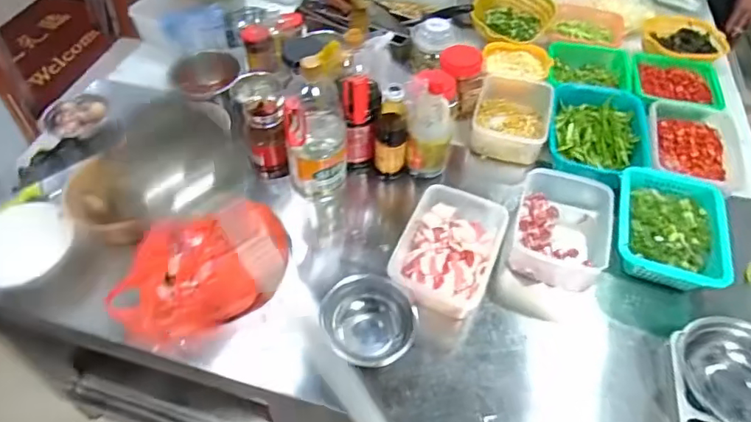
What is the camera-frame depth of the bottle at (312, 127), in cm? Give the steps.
Edges: (313, 55), (319, 200)
True size parallel to the image plane ≈ 26.1 cm
Apparent size = √((319 − 313)² + (200 − 55)²) = 145 px
Focal length ≈ 520 px
Distance from the camera = focal length × true size ÷ apparent size = 520 × 26.1 ÷ 145 = 93.6 cm
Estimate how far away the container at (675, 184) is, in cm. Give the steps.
Edges: (674, 173), (675, 289)
True size parallel to the image plane ≈ 19.7 cm
Apparent size = √((675 − 674)² + (289 − 173)²) = 116 px
Distance from the camera = focal length × true size ÷ apparent size = 520 × 19.7 ÷ 116 = 88.3 cm
